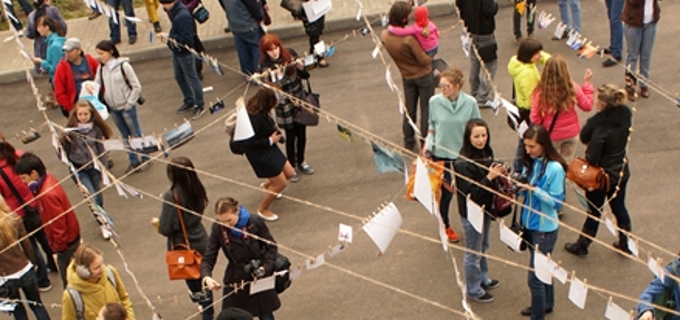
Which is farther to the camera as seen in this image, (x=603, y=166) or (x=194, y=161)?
(x=194, y=161)

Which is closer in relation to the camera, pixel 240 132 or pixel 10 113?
pixel 240 132

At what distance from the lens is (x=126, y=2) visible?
1399 centimetres

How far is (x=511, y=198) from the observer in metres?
7.30

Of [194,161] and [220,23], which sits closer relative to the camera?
[194,161]

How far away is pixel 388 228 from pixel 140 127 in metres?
4.91

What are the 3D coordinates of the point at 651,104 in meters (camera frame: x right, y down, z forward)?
(3.66, -0.65, 10.75)

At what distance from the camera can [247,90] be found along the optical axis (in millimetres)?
12350

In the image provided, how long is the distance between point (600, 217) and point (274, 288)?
10.0 feet

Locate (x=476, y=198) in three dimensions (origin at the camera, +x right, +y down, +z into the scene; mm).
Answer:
(1098, 312, 7421)

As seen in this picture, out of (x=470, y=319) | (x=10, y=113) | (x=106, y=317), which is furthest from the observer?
(x=10, y=113)

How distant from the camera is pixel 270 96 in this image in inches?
357

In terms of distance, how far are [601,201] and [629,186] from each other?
141cm

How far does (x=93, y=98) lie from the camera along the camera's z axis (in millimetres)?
10173

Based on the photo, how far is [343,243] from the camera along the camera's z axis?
7480 mm

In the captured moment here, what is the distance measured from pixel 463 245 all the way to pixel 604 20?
19.0 feet

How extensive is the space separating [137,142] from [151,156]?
23 centimetres

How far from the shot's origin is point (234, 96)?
12380 mm

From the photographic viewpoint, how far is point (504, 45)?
12682mm

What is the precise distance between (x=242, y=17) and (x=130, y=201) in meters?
2.79

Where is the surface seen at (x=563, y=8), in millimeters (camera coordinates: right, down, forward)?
(2991, -2035, 12293)

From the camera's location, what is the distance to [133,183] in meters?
10.7

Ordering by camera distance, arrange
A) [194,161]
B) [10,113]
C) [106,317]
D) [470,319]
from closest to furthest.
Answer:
[106,317]
[470,319]
[194,161]
[10,113]
